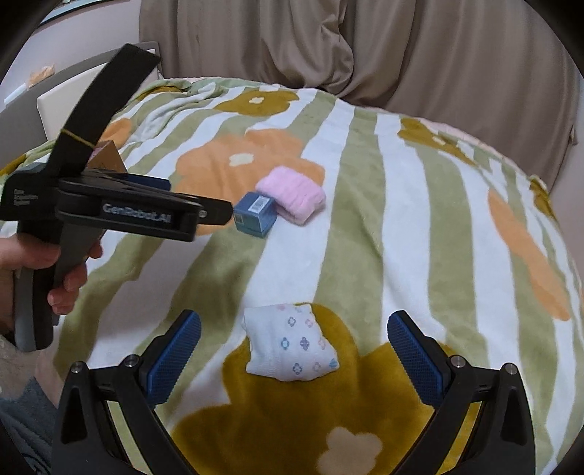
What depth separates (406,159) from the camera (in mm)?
318

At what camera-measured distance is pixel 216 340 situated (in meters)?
0.183

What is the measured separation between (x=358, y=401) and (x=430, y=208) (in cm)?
25.6

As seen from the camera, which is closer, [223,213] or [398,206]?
[223,213]

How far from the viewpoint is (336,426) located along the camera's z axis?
0.115 m

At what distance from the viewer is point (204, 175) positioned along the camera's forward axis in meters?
0.313

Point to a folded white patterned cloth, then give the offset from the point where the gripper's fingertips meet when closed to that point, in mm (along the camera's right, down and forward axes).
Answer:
[290,344], offset (-2, 28, 15)

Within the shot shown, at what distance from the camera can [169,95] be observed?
0.532 metres

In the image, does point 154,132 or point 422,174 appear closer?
point 422,174

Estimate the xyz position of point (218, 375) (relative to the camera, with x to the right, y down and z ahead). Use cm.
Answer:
(-5.6, 9.5, 14.4)

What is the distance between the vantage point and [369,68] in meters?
0.558

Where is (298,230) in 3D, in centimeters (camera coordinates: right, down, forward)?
(0.7, -2.4, 26.7)

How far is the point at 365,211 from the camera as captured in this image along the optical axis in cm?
26.7

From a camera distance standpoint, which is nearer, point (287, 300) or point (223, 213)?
point (223, 213)

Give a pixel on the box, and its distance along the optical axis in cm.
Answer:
(254, 214), 23.7 cm

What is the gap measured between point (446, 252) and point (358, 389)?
0.204 metres

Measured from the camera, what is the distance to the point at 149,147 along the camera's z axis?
0.411m

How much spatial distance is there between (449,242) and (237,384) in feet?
0.946

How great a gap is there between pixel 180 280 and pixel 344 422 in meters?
0.203
